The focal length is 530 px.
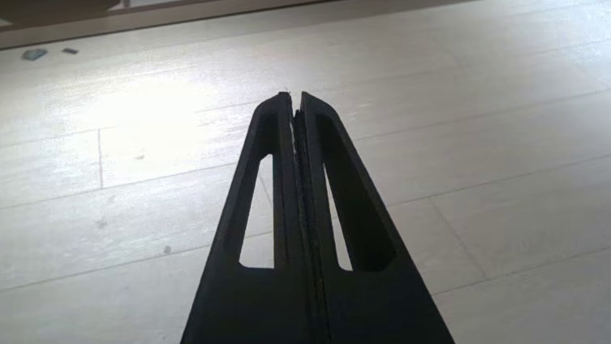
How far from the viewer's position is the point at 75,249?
2.972 feet

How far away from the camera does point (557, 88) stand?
4.351 feet

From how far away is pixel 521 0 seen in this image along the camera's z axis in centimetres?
166.4

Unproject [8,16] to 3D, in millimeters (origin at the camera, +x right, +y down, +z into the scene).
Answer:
(-832, -435, 1364)

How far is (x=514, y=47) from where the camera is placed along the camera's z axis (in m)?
1.460

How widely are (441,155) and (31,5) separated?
46.92 inches

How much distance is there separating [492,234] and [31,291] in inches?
31.54

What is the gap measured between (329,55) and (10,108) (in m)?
0.817

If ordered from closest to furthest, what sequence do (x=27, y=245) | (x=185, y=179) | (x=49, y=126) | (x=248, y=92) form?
(x=27, y=245) < (x=185, y=179) < (x=49, y=126) < (x=248, y=92)

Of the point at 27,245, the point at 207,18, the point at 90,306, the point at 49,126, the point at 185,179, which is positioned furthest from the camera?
the point at 207,18

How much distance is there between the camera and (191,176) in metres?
1.048

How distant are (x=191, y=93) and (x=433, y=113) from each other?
0.569 m

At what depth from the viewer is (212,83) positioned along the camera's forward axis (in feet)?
4.224

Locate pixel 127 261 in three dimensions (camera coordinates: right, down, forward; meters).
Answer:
(-0.307, 0.154, 0.893)

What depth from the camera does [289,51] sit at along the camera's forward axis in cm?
140.9

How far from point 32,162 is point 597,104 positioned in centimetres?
127.7

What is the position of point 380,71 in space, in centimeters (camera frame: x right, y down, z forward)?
(18.9, -25.8, 135.1)

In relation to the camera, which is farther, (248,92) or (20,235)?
(248,92)

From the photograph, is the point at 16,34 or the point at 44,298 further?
the point at 16,34

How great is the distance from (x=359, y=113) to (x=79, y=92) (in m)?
0.681

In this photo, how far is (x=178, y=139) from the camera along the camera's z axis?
1.128 metres

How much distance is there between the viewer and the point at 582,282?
36.25 inches

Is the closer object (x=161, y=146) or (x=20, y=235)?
(x=20, y=235)
